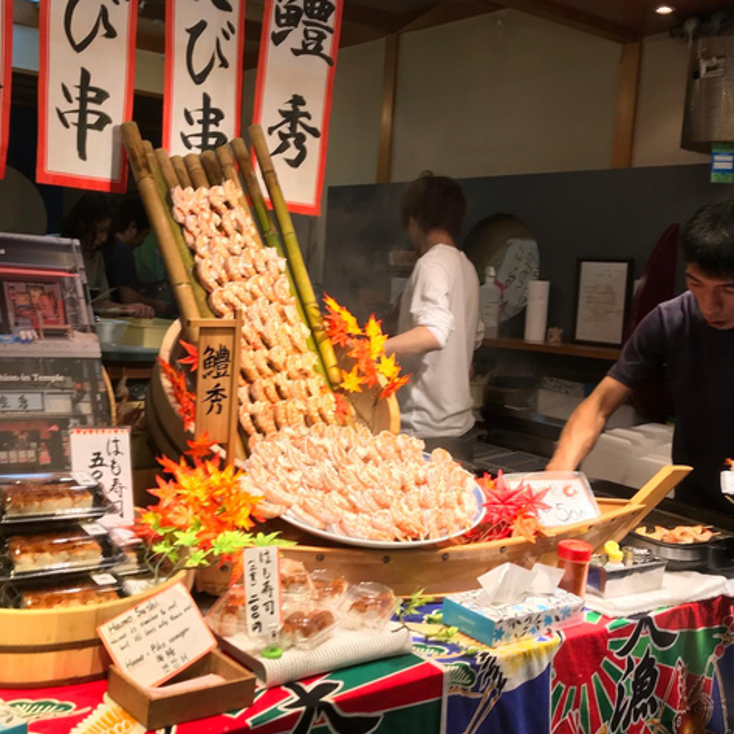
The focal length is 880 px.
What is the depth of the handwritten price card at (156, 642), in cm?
142.2
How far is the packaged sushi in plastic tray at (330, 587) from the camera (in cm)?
170.4
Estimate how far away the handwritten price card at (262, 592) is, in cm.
150.7
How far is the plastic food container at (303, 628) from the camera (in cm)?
155.0
